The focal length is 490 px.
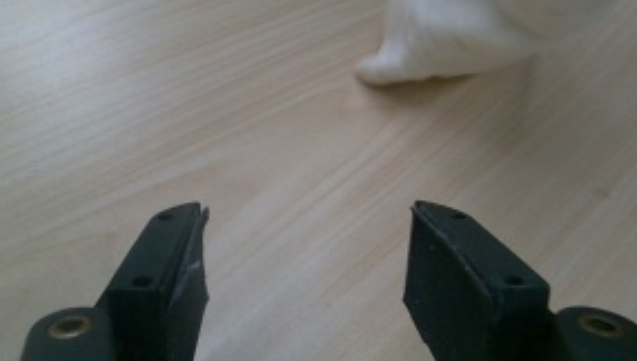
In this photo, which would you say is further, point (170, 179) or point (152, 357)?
point (170, 179)

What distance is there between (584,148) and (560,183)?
0.031 metres

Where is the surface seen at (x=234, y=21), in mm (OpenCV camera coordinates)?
(-43, -81, 248)

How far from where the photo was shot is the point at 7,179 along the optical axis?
162 millimetres

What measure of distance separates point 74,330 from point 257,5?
0.229m

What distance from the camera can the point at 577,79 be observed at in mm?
274

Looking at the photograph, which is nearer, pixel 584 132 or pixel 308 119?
pixel 308 119

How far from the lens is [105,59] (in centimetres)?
21.1

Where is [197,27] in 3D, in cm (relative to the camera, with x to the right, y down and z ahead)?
(-6.0, -7.5, 23.8)

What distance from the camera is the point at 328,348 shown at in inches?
5.87

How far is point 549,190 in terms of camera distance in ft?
0.703

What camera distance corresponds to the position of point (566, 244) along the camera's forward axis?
0.197m

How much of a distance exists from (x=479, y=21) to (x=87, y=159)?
167 millimetres

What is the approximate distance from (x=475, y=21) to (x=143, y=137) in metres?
0.144

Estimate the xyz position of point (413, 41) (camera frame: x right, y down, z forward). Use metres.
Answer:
(0.041, -0.062, 0.227)

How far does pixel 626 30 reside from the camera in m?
0.321

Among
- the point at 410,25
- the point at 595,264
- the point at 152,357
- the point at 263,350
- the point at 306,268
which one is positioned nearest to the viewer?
the point at 152,357

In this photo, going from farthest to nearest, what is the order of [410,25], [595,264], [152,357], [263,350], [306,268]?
[410,25] > [595,264] > [306,268] > [263,350] > [152,357]

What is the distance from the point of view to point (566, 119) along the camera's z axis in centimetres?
24.9

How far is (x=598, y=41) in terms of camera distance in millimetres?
305

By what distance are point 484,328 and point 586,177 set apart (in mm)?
178

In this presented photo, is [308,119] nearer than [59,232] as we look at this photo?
No

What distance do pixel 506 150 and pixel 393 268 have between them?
0.291ft
